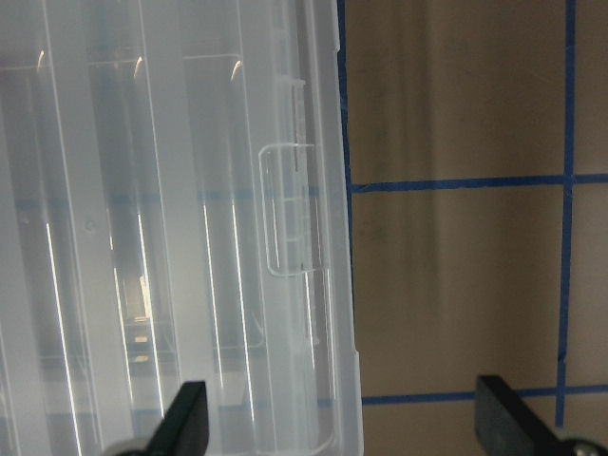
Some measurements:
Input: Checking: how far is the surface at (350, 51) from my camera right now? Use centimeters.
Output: It's 44.4 cm away.
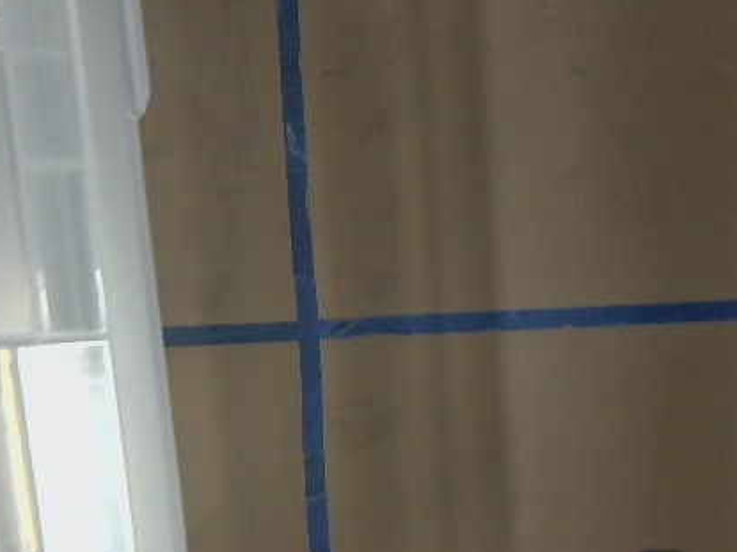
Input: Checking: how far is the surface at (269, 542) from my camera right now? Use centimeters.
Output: It's 40.7 cm away.
